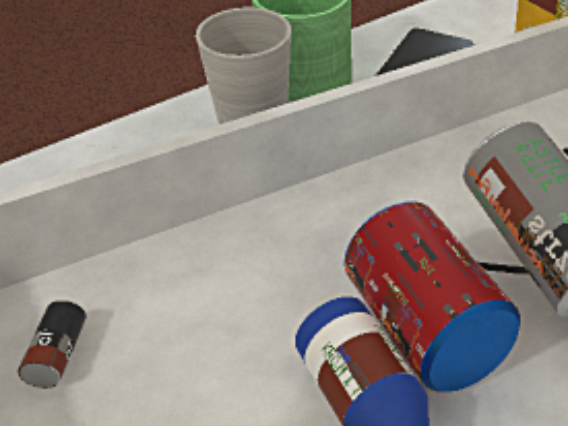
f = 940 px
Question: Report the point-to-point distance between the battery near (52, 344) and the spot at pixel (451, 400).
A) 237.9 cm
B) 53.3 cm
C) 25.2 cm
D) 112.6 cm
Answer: C) 25.2 cm

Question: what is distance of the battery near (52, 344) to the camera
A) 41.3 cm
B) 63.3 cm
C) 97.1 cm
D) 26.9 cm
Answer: B) 63.3 cm

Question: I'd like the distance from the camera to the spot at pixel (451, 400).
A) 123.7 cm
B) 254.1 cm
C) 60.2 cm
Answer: C) 60.2 cm

